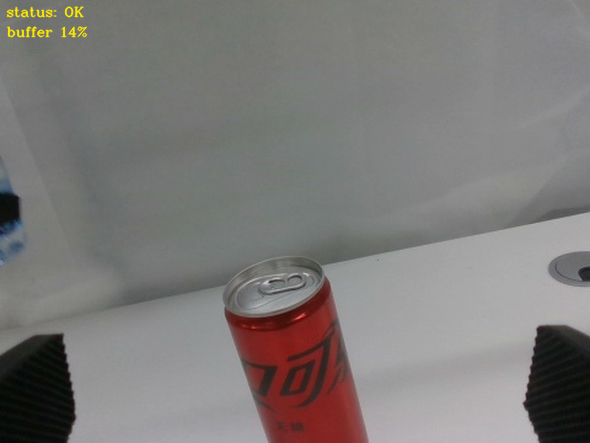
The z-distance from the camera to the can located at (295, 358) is 10.3 in.
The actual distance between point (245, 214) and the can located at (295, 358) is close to 14.0 in.
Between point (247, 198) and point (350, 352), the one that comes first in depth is point (350, 352).
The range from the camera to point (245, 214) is 23.8 in.
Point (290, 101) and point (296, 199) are 4.2 in apart.
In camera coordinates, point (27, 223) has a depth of 23.2 in.
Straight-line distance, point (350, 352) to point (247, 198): 8.5 in.
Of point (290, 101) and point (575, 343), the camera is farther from point (290, 101).
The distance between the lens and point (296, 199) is 23.7 in.
